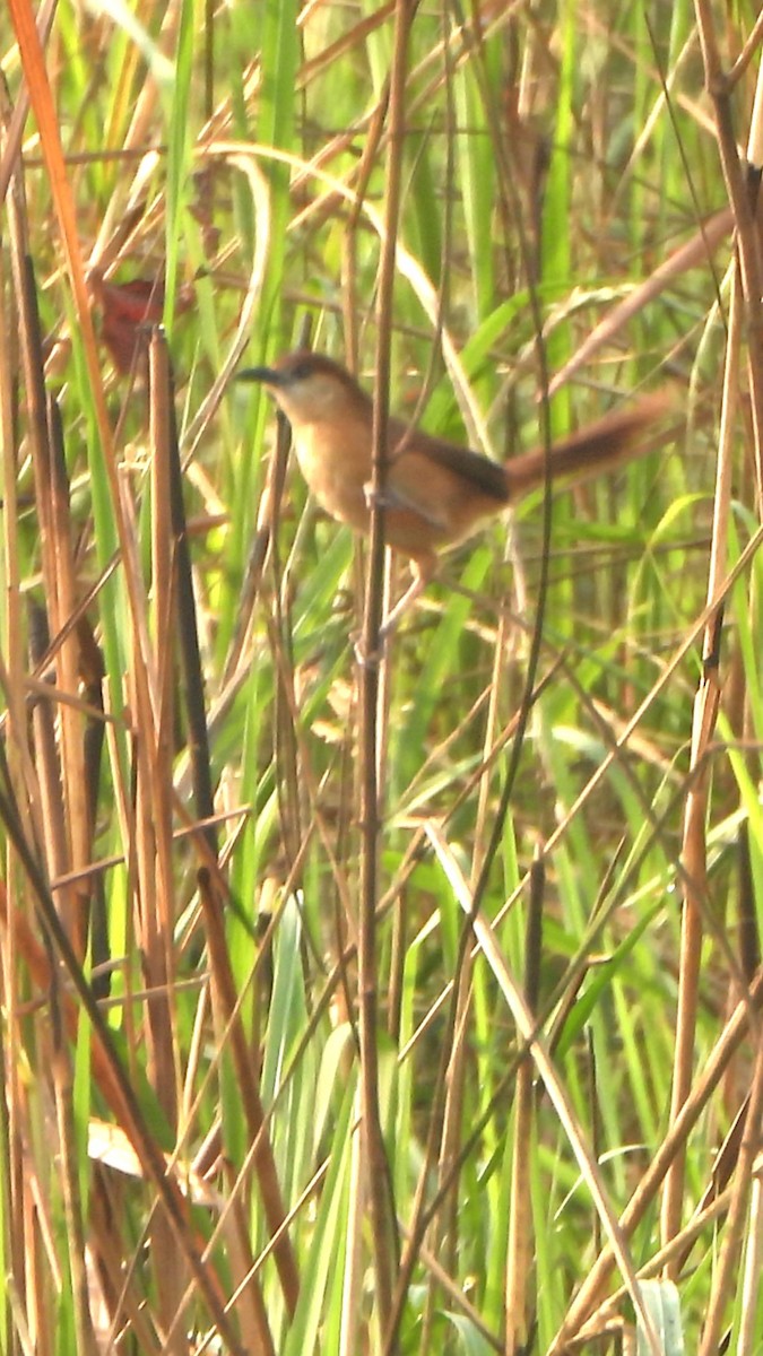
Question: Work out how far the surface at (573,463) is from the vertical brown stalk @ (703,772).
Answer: about 0.31 m

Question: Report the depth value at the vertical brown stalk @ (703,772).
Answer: about 1.12 m

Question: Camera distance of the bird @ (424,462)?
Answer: about 1.44 m

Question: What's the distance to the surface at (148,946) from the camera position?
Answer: about 1.11 m

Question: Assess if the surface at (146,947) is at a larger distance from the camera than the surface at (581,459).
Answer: no

